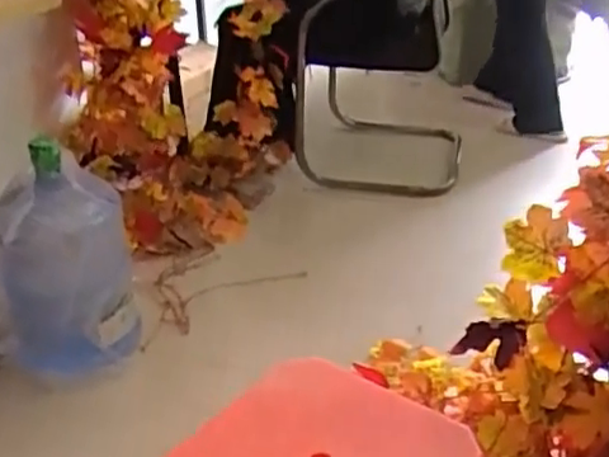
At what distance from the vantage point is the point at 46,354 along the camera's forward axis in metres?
1.673

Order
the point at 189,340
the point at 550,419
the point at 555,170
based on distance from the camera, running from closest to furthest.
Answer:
the point at 550,419, the point at 189,340, the point at 555,170

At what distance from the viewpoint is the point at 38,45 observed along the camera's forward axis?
7.358 ft

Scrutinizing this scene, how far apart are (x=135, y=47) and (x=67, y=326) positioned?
1.001 meters

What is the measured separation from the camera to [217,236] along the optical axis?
232.8 centimetres

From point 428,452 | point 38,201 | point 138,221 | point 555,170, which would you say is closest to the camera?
point 428,452

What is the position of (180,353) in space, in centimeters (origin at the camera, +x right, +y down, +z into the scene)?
(-29.7, 30.0, 185.4)

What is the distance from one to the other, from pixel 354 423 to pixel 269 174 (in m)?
1.953

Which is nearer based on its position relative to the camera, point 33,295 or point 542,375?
point 542,375

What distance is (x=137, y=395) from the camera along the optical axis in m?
1.779

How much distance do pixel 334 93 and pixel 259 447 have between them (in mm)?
2279

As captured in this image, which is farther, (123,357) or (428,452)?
(123,357)

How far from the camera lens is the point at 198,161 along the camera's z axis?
2663 mm

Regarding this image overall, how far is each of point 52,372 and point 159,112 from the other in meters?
0.878

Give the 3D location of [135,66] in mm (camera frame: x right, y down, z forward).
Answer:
(-497, -475, 2270)

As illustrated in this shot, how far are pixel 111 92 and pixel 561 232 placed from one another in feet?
5.906

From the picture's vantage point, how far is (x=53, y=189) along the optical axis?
1576mm

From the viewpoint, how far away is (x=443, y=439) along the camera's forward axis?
79.1 cm

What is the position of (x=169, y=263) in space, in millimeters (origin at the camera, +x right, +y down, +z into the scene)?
(-380, 98, 2175)

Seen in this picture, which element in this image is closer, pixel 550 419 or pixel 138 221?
pixel 550 419

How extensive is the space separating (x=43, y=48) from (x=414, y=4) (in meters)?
1.236

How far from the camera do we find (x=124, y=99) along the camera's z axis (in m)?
2.335

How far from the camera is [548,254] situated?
88.4 cm
